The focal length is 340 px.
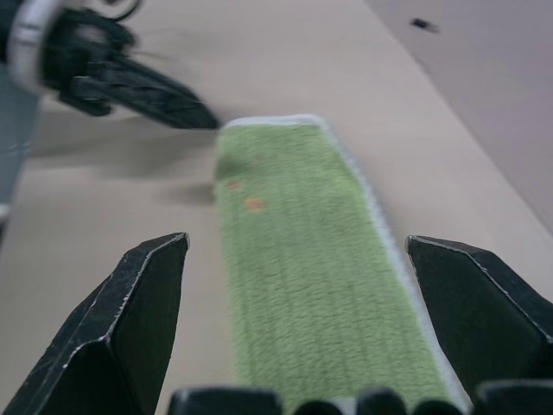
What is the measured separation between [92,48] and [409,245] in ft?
0.733

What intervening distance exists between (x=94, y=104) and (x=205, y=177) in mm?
91

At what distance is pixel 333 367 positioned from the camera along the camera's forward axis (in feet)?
0.570

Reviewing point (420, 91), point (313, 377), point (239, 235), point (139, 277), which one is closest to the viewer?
point (139, 277)

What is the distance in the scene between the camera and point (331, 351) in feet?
0.585

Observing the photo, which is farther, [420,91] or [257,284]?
[420,91]

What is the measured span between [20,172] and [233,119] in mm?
160

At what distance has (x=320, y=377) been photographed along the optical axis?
0.170 metres

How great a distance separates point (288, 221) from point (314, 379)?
9.6 cm

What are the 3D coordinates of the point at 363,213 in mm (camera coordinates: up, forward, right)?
(-4, 235, 62)

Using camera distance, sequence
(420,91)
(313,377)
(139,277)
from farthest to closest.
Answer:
(420,91) → (313,377) → (139,277)

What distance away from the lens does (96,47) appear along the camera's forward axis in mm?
217

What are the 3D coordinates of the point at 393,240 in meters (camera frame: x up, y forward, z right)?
(-0.022, 0.225, 0.080)

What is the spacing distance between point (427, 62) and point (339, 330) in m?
0.338

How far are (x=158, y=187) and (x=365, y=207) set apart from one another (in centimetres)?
14.4

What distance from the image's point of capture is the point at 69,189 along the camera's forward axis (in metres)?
0.231

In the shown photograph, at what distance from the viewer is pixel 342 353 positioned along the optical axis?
17.8 centimetres

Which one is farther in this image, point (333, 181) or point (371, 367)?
point (333, 181)

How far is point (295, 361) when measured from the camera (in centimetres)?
17.4

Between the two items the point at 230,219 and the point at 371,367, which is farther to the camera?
the point at 230,219

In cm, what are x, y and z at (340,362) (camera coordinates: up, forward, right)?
(-8.0, 17.5, 3.5)

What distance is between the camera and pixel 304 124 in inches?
10.78

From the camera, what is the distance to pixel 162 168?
247 mm
